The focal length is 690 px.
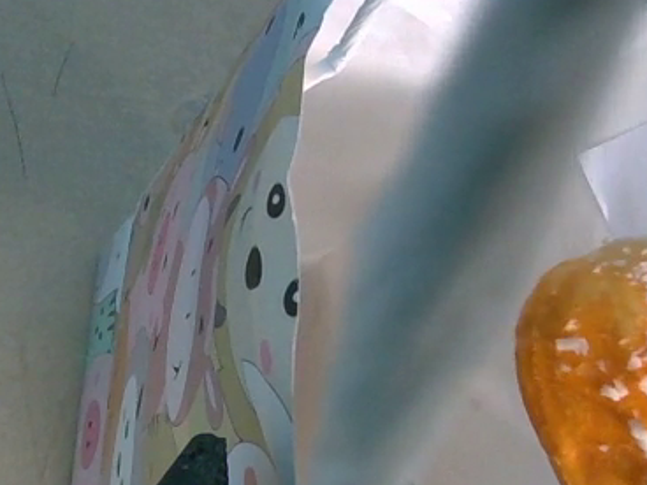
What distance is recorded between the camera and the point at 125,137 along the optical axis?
39.6 centimetres

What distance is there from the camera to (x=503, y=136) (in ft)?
0.745

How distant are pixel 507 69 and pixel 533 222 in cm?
5.0

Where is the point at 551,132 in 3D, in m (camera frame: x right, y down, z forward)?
(0.072, -0.035, 0.222)

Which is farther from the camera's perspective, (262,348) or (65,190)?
(65,190)

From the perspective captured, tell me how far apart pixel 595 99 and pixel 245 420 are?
15.7cm

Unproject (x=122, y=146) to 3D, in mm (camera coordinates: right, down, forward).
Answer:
(-118, -56, 394)

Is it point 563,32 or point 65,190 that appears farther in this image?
point 65,190

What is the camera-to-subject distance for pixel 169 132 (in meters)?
0.414

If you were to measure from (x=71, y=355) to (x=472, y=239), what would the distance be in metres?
0.210

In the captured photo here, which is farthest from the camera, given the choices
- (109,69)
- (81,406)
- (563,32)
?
(109,69)

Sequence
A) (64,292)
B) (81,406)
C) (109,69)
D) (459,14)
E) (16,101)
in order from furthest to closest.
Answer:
1. (109,69)
2. (16,101)
3. (64,292)
4. (81,406)
5. (459,14)

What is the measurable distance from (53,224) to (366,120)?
19.8 centimetres

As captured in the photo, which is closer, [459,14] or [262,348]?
[262,348]

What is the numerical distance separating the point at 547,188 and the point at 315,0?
0.363 feet

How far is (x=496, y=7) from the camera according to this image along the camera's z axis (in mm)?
196

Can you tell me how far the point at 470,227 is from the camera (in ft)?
0.775

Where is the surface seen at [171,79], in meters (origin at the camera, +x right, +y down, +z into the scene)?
(-0.097, -0.103, 0.429)

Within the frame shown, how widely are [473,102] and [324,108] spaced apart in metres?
0.049

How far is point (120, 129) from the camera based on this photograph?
0.397 metres

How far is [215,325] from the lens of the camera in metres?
0.135

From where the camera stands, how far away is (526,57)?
0.216m

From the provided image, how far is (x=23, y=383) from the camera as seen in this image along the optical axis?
32.0cm
